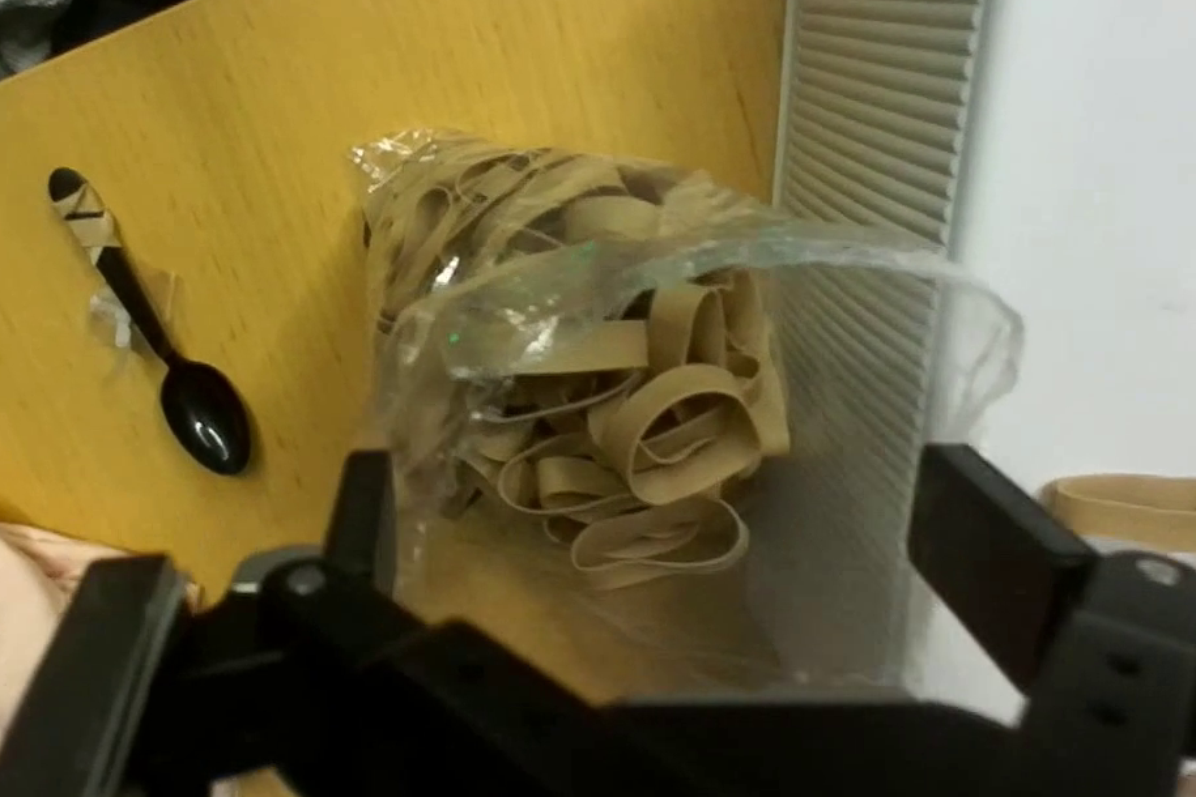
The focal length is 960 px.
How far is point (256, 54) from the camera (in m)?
0.40
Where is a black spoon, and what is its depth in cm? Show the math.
Location: (205, 413)
Edges: (58, 169), (240, 471)
Span in the image = sqrt((240 - 58)^2 + (471 - 169)^2) = 353 px
True span: about 15.7 cm
Distance from the camera = focal length * true span / span in the image = 960 * 15.7 / 353 = 42.7 cm
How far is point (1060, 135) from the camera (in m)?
0.25
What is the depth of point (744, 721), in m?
0.10
